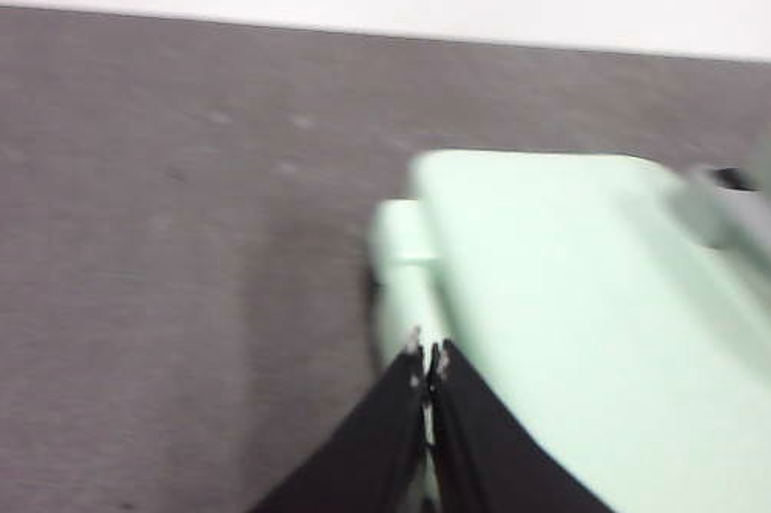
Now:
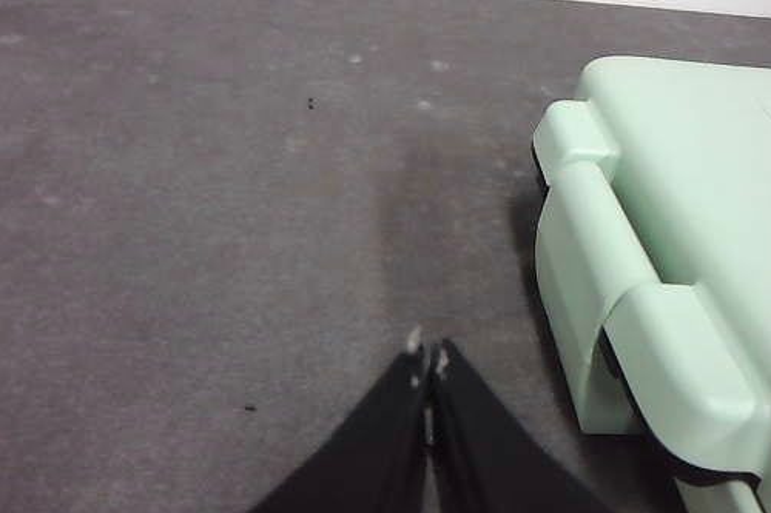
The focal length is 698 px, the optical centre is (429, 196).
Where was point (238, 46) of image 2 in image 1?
[102, 111]
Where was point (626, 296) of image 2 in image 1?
hidden
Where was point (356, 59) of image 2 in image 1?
[221, 119]
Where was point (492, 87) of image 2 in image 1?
[352, 143]
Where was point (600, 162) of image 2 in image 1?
[424, 265]
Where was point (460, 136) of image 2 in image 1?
[320, 201]
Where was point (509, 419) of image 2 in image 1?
on the gripper
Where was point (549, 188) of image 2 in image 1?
[382, 286]
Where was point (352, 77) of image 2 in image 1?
[218, 141]
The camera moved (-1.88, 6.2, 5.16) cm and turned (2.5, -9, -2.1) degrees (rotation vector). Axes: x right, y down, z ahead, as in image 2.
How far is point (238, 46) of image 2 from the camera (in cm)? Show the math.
In image 1: (102, 111)
Lens distortion: small
Without the rotation = (102, 111) rotated by (-2.5, 9, 2.1) degrees = (231, 137)
Disparity in y = 137 - 46 = 91 px
Pixels from centre = 137 - 196 = -59 px
Depth = (focal length * move down - pixels from centre * move ahead) / disparity = (698 * 6.2 - (-59) * 5.16) / 91 = (4327.6 - (-304.44)) / 91 = 4632.04 / 91 = 50.9 cm
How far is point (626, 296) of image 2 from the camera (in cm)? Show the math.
In image 1: hidden, so can't triangulate
Depth: about 21.7 cm
